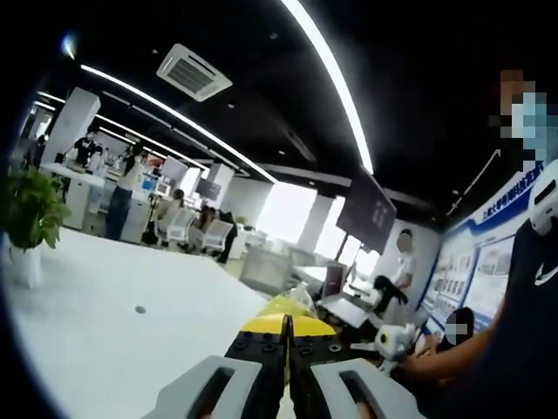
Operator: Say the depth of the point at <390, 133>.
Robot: 197cm
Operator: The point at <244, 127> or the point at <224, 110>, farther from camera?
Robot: the point at <244, 127>
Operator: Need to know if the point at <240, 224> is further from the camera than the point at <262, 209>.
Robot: no
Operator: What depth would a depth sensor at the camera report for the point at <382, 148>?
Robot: 236cm
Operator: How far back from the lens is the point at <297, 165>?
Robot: 450cm
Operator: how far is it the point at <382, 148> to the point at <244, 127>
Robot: 264cm
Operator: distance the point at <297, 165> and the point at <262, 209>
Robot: 204cm
